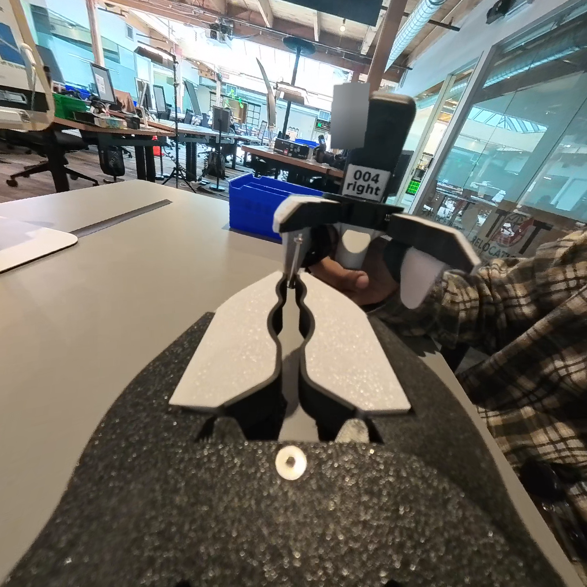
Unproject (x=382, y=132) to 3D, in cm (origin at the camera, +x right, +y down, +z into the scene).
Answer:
(7.4, -13.3, 20.4)

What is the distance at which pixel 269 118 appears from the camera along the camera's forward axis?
2.034m

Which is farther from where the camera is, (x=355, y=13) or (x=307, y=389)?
(x=355, y=13)

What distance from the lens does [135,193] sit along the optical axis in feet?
2.110

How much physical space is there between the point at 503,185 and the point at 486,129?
0.945 m

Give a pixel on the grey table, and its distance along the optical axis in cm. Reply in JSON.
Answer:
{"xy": [127, 286], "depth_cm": 32.2}

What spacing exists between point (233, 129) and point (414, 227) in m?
5.820

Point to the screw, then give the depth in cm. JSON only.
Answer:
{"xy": [293, 263], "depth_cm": 14.4}

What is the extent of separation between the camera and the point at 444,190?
3424mm

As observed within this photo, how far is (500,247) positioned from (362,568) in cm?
314.6

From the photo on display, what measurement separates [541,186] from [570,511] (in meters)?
2.786

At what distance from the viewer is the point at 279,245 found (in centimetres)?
56.3

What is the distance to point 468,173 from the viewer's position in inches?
118.74

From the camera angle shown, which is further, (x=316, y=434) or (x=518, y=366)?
(x=518, y=366)

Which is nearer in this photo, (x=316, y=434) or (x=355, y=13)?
(x=316, y=434)

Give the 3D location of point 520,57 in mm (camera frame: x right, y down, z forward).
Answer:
(2396, -2489, 2596)

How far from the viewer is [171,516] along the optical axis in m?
0.042

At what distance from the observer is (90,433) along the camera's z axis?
174 millimetres

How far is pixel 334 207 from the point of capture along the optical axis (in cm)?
18.4
